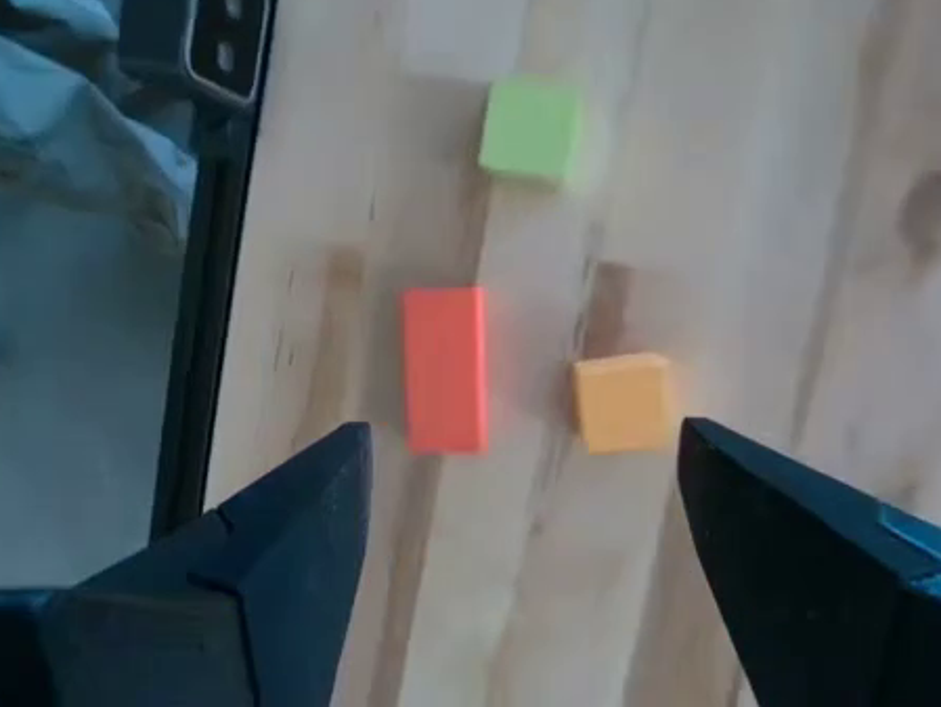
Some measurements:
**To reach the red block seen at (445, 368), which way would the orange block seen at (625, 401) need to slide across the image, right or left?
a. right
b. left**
b

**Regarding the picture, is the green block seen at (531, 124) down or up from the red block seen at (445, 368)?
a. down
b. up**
b

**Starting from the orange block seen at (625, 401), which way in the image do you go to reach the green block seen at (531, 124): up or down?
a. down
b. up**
b

